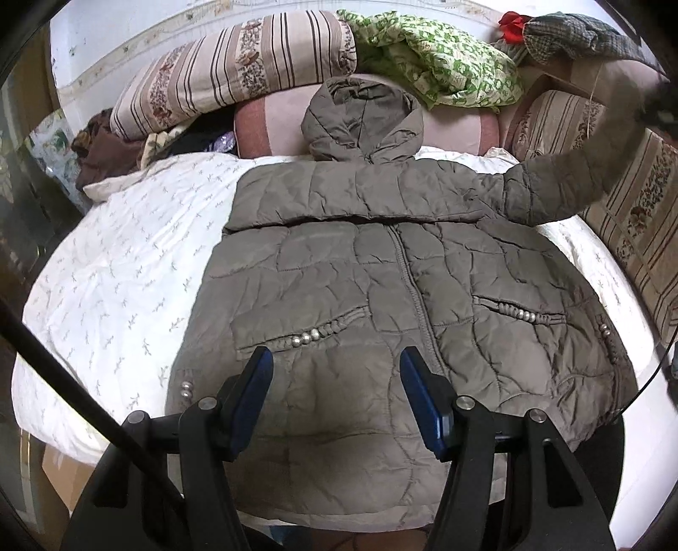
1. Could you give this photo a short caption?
A padded jacket is spread out on a bed in front of a two-fingered gripper.
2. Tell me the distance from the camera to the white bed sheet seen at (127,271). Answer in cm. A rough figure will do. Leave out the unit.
35
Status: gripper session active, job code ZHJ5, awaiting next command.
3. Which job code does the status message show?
The job code shown is ZHJ5.
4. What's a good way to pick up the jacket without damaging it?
Grip a fabric fold gently, avoiding the zip and beads.
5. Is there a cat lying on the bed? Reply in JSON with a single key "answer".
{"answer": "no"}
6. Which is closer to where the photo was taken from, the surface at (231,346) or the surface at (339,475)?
surface at (339,475)
